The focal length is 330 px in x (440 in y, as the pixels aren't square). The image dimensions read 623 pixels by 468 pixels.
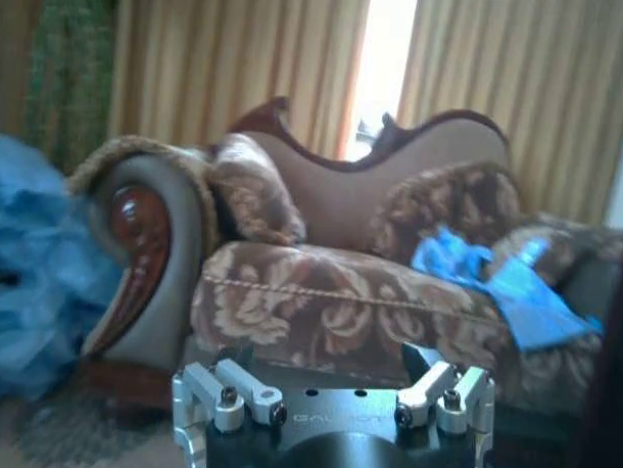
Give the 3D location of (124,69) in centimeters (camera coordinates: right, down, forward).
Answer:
(-123.3, -80.9, 218.6)

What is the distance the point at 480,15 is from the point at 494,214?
4.699 feet

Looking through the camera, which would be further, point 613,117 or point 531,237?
point 613,117

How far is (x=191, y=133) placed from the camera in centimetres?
227.9

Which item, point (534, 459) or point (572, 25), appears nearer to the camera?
point (534, 459)

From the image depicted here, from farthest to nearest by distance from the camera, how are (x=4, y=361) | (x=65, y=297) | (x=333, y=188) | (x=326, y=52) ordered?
(x=326, y=52), (x=333, y=188), (x=65, y=297), (x=4, y=361)

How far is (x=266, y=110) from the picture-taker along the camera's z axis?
1751 millimetres

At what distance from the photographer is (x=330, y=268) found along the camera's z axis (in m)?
0.923

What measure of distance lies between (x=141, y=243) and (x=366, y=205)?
117.1cm

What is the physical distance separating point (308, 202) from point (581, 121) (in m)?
2.469

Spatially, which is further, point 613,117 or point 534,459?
point 613,117

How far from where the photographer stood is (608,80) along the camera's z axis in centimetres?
264.0

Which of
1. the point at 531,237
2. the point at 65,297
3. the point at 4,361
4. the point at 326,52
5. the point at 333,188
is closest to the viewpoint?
the point at 4,361

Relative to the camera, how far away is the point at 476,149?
1.929m

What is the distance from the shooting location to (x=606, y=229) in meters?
1.335

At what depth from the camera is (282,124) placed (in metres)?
1.740

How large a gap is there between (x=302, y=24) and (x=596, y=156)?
2530mm

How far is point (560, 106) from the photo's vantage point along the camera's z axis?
2.634 metres

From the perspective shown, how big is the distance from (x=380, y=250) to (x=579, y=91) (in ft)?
7.626

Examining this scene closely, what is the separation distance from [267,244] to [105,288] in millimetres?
569

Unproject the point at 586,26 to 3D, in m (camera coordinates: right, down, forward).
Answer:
(2.121, -1.200, 2.566)

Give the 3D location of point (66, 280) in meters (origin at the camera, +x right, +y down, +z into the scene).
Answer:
(-0.771, 0.110, 1.039)

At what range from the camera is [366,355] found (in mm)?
879
